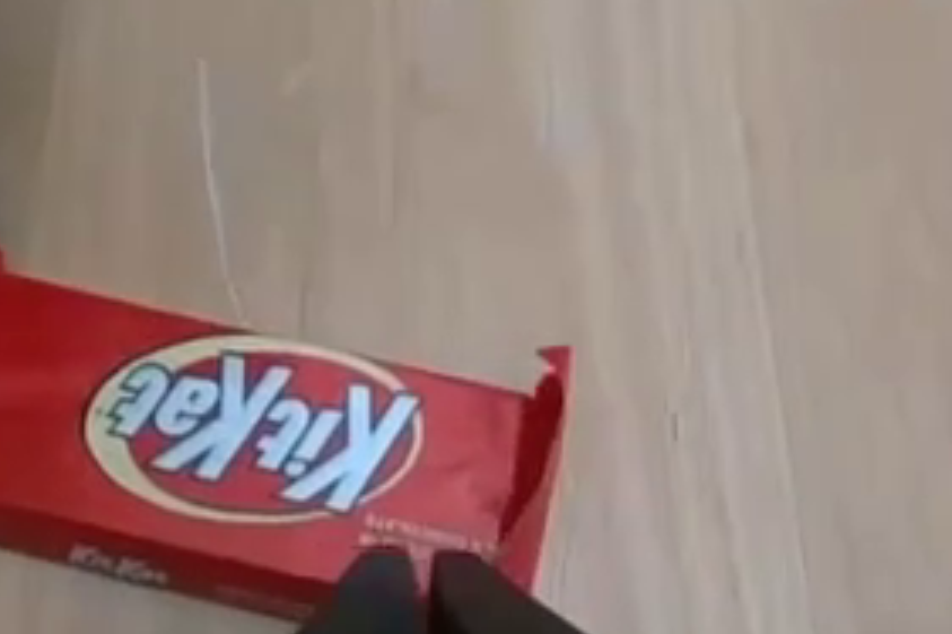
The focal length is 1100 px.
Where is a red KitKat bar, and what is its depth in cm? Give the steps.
Location: (164, 449)
Endpoints: (175, 587), (224, 327)
Apparent span = √((224 - 175)² + (587 - 327)²) = 265 px
True span ≈ 2.9 cm
Distance = focal length × true span / apparent span = 1100 × 2.9 / 265 = 12.0 cm
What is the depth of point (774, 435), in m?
0.130
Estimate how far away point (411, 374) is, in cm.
12.3
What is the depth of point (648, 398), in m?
0.131
